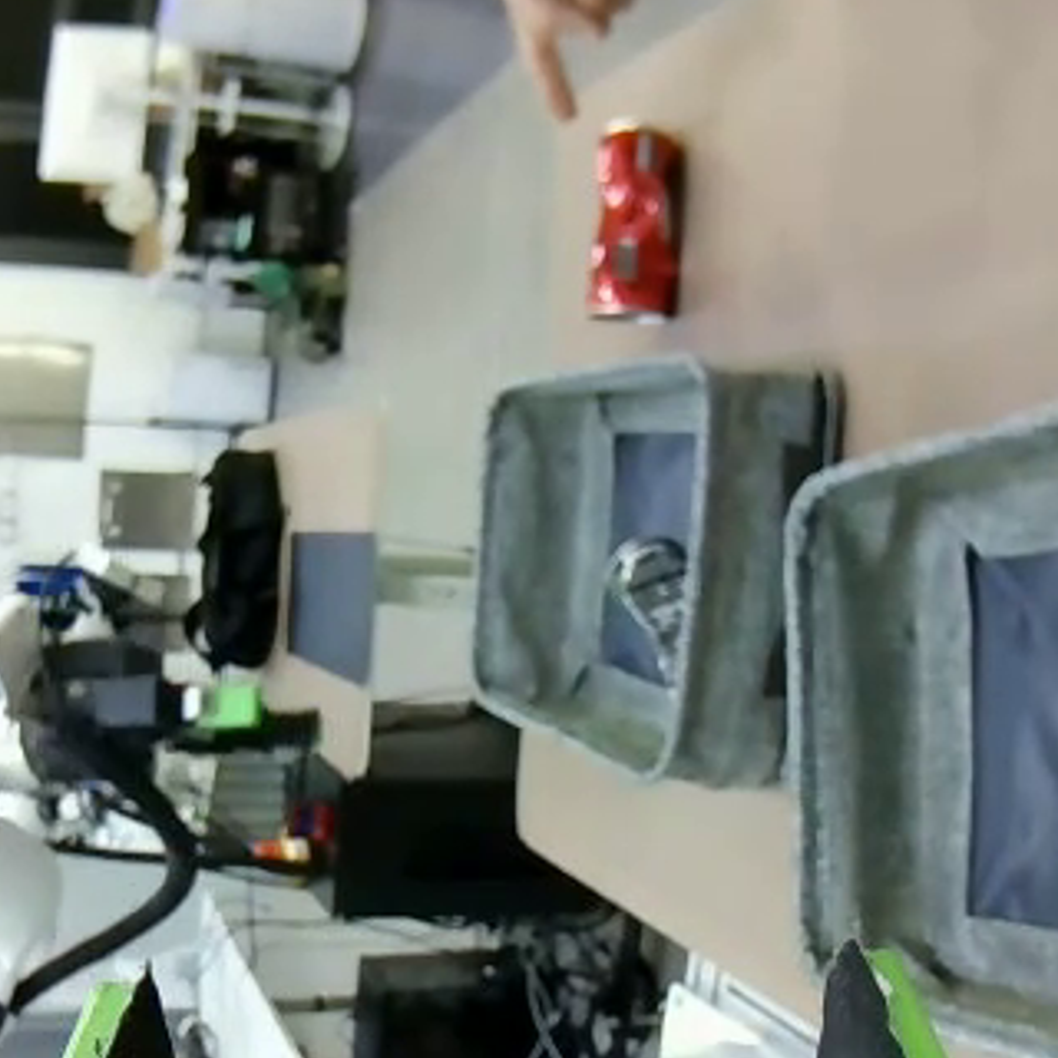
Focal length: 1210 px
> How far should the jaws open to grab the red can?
It's about 0.05m across.
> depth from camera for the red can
Roughly 0.72m from the viewpoint.
